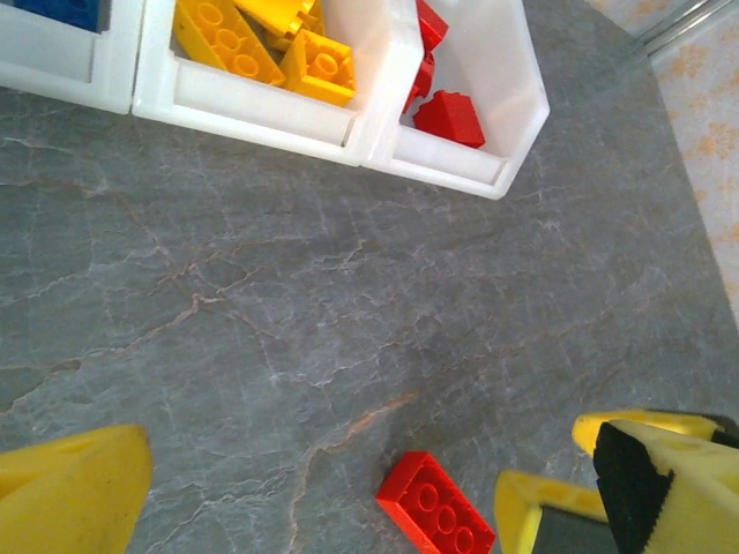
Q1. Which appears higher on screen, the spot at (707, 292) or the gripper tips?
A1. the spot at (707, 292)

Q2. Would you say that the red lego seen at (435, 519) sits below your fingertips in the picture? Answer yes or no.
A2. yes

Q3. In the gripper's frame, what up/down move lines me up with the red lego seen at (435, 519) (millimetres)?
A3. 138 millimetres down

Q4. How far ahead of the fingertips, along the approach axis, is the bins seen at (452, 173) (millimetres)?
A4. 227 millimetres

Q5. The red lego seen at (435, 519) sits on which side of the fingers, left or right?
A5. right

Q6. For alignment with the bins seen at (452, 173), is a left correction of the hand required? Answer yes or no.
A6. no

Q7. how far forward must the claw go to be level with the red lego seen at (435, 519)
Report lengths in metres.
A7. 0.083 metres

